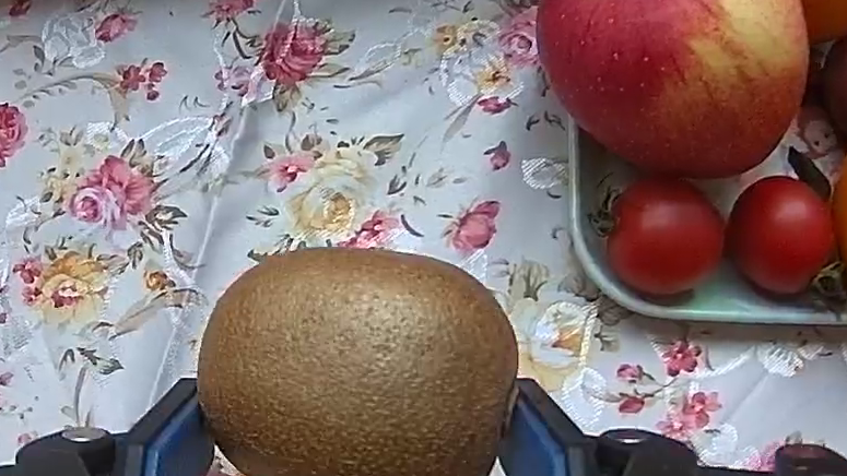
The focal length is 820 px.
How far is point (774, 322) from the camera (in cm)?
21.3
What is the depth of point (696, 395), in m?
0.217
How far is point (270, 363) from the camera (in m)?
0.126
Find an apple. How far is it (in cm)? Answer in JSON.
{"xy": [673, 45], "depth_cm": 18.0}
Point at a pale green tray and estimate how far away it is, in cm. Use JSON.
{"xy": [722, 296], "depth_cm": 22.2}
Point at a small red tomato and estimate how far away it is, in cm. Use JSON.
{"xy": [668, 241], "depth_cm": 20.7}
